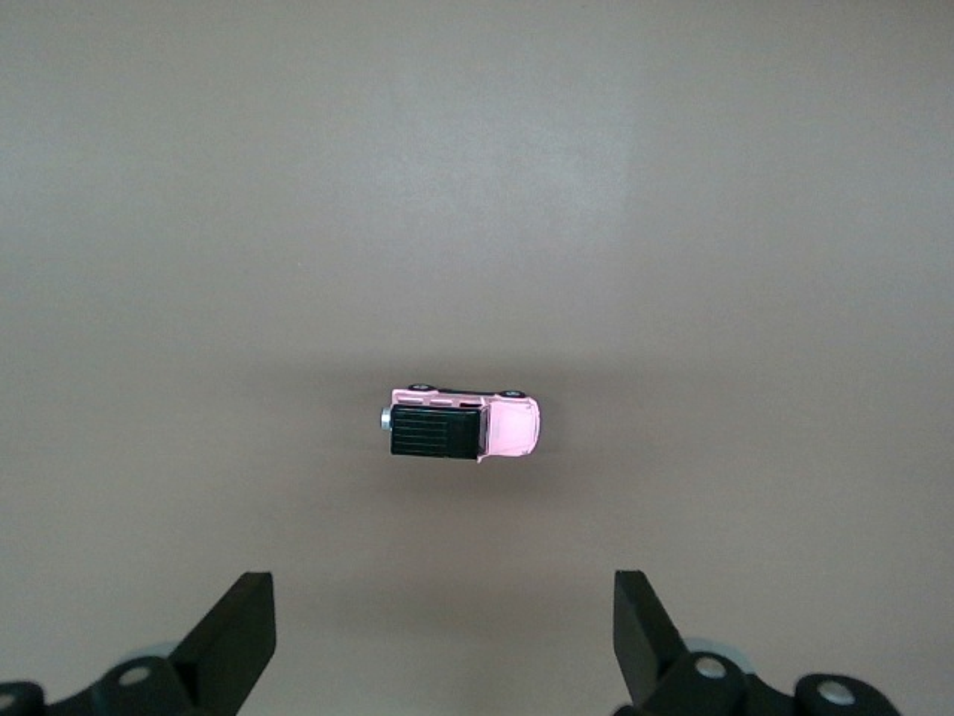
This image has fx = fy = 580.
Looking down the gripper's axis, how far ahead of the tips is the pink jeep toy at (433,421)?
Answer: 29.1 centimetres
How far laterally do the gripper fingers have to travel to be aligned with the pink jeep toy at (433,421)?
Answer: 2.8 centimetres left
